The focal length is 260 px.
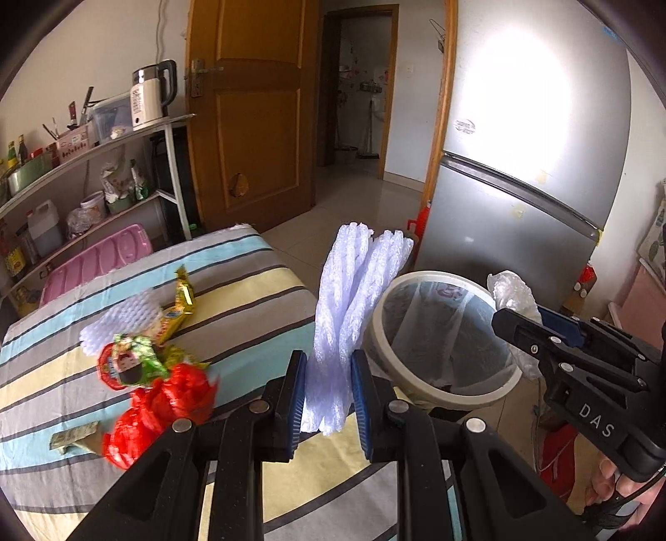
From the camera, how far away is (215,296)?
0.282 metres

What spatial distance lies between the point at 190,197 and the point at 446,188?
3.381ft

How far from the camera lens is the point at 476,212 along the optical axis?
0.549 m

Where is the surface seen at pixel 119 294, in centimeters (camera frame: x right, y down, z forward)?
(-30.0, 0.5, 27.3)

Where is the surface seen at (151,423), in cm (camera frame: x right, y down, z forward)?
(-11.9, 8.8, 12.2)

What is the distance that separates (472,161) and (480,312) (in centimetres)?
38.1

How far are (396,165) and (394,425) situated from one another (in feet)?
8.466

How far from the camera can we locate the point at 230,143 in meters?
0.956

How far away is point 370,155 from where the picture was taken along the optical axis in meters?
3.119

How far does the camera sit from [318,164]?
263.7 centimetres

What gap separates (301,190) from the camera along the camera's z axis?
58.79 inches

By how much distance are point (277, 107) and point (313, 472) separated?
140.6 cm

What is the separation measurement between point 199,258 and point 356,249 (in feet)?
0.965

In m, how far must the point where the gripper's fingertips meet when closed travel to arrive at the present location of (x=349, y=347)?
0.022

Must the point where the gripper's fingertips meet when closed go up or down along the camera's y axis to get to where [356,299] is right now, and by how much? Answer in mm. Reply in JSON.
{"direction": "up", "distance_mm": 31}

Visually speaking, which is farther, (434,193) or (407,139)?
(407,139)

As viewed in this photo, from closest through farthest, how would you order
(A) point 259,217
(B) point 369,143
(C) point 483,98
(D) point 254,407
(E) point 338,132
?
1. (D) point 254,407
2. (C) point 483,98
3. (A) point 259,217
4. (E) point 338,132
5. (B) point 369,143

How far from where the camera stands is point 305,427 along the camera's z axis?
11.3cm

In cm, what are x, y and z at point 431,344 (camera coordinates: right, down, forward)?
(19.6, 10.3, 46.4)

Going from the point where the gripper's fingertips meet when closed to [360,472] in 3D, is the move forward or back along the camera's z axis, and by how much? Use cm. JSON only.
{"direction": "forward", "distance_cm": 2.1}

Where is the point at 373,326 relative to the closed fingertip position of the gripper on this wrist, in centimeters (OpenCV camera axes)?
(5.4, 1.0, 18.5)

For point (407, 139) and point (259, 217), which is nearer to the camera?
point (259, 217)

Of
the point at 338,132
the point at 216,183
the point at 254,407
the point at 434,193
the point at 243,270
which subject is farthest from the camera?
the point at 338,132

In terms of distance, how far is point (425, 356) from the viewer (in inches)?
18.60

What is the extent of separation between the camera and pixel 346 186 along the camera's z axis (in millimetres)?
2130

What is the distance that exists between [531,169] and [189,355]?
709 millimetres
